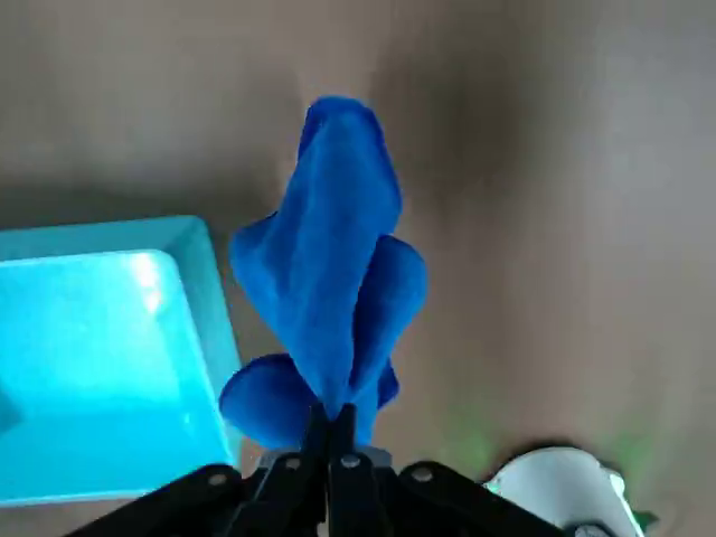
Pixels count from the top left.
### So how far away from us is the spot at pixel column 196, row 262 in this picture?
0.347 m

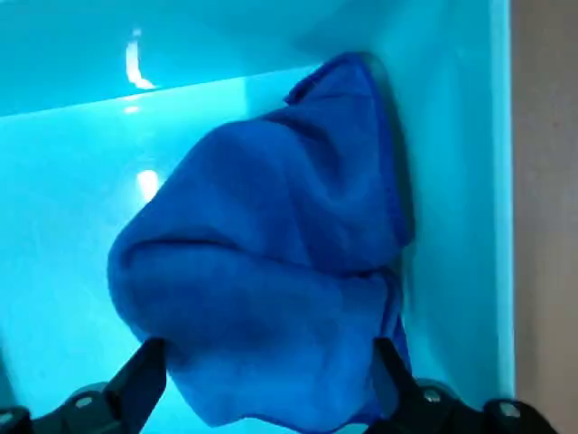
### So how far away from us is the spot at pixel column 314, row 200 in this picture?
0.147 m

